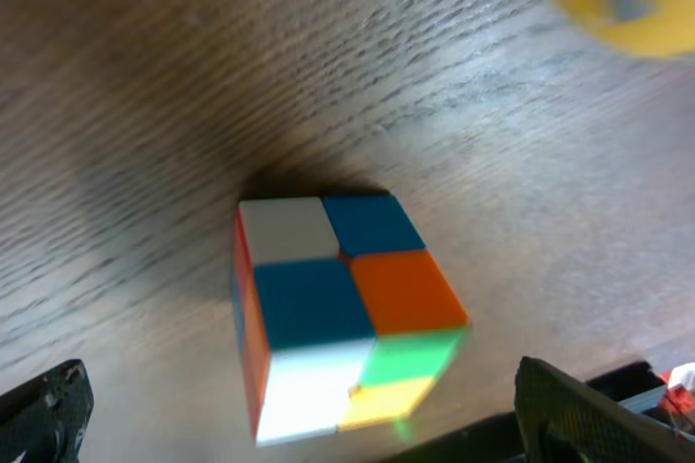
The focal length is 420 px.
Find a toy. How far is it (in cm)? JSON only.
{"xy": [651, 27], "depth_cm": 6.3}
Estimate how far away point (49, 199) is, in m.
0.11
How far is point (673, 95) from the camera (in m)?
0.13
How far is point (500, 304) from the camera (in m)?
0.20
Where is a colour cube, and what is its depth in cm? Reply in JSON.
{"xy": [352, 317], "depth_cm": 9.4}
